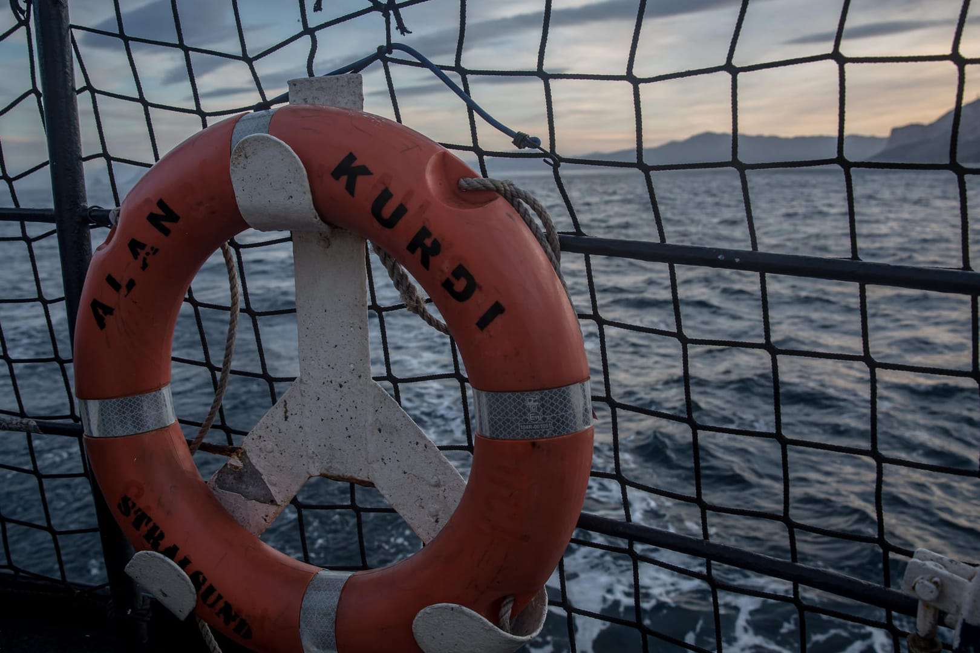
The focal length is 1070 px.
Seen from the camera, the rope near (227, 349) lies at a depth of 1.62 metres.
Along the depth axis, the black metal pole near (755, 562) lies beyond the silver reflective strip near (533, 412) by 0.24 metres.
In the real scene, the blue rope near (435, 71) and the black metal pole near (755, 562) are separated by 0.86 metres, point to point.
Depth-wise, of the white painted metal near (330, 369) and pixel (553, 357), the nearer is pixel (553, 357).
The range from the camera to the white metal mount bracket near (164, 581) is 1.49 metres.
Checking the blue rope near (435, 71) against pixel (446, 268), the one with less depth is pixel (446, 268).
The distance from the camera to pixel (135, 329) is 1.49 metres.
